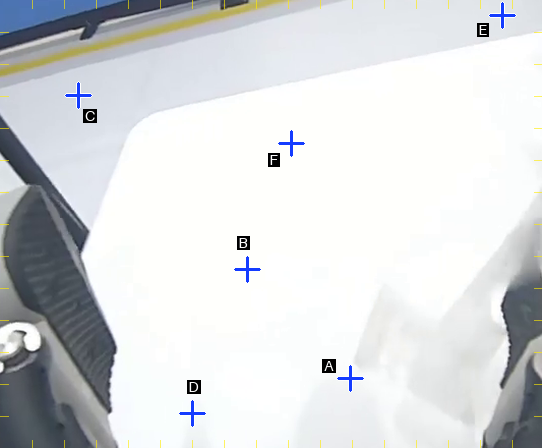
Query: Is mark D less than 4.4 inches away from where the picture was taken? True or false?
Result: false
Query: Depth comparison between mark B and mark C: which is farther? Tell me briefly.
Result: Mark C, it's more distant.
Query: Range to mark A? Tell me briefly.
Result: It's 9.3 inches away.
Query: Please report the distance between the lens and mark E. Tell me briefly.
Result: Maybe 62.4 inches.
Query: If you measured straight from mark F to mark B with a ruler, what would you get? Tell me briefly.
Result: Somewhere around 4.8 inches.
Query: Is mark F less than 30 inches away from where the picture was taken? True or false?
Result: true
